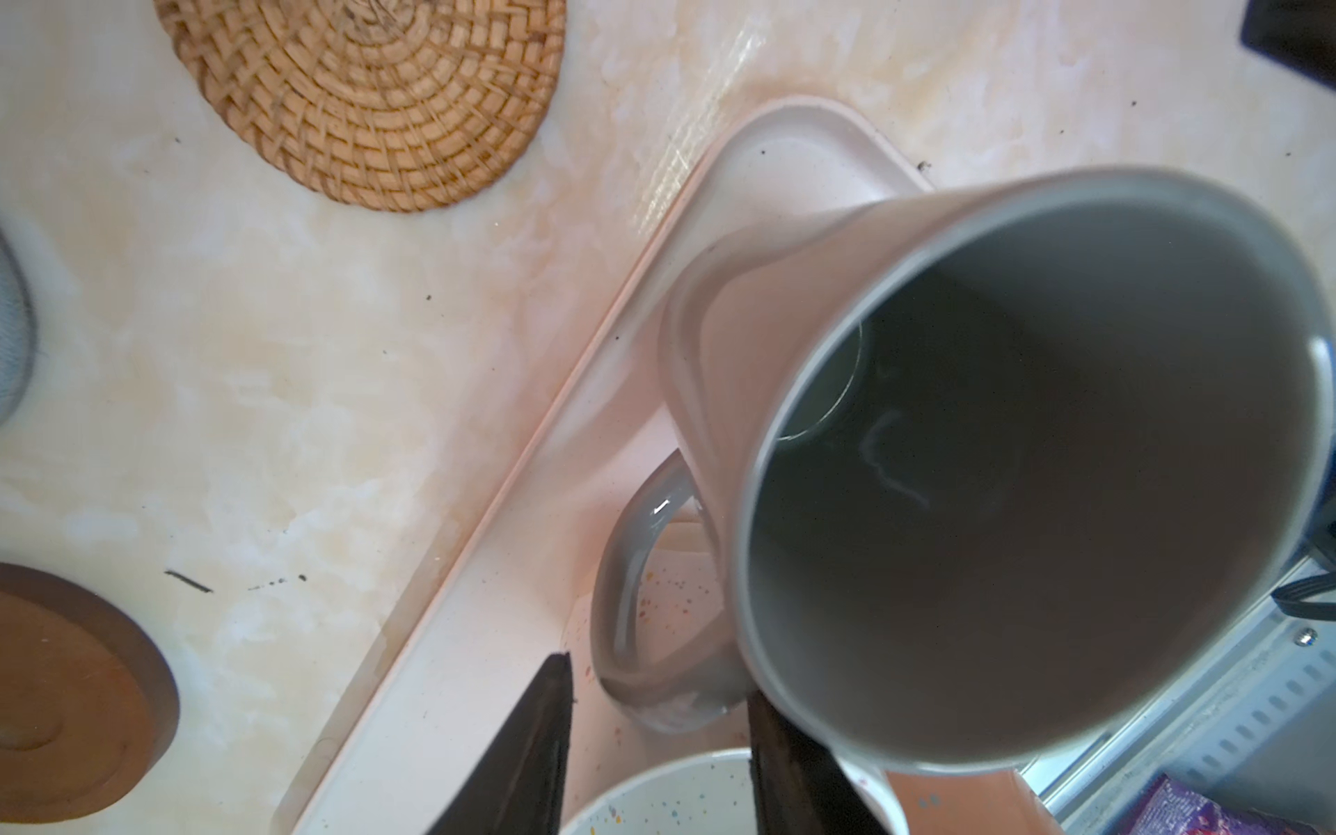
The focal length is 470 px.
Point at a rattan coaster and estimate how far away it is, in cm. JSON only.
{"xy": [392, 99], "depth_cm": 13.5}
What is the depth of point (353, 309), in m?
0.155
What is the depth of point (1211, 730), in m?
0.251
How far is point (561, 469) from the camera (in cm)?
17.4
